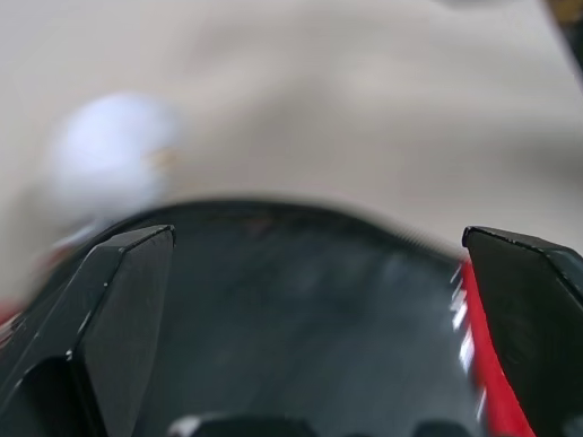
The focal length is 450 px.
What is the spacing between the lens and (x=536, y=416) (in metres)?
0.074

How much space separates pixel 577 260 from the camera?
0.075 m

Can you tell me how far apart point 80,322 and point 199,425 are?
0.84 inches

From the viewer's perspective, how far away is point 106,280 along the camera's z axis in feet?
0.222

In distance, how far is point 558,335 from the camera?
2.76 inches

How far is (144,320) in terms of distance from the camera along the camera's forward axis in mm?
83

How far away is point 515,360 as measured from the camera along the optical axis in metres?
0.081

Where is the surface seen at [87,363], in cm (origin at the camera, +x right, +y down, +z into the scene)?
(-2.7, 1.9, 5.9)

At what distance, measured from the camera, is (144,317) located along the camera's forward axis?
0.082 m

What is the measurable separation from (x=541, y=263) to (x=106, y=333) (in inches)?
2.77

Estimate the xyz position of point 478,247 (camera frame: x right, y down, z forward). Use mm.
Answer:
(41, 6, 99)

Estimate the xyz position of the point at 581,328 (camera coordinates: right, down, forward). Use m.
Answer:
(0.043, 0.016, 0.066)

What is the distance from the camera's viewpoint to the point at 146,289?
3.32 inches

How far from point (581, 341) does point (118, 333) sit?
6.9cm

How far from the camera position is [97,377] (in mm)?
62

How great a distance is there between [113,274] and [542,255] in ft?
0.231
